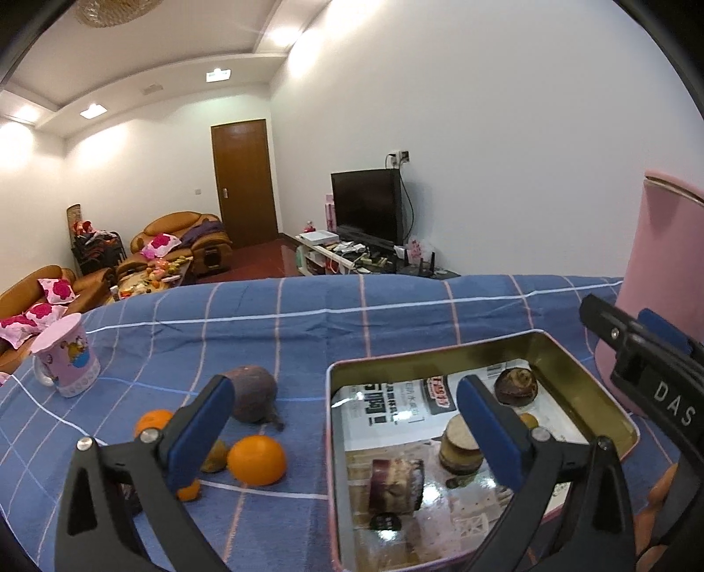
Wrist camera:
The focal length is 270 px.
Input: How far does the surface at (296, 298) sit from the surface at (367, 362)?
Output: 4.6in
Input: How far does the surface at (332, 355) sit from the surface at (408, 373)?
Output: 3.0in
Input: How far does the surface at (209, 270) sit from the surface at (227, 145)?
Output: 82.9in
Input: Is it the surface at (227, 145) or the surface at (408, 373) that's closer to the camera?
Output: the surface at (408, 373)
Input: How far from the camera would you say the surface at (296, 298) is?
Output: 11.1in
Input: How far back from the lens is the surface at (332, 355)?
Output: 9.9in
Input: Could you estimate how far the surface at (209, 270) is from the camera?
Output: 115.5in
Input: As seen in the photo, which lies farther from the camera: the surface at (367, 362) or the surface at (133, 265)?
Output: the surface at (133, 265)
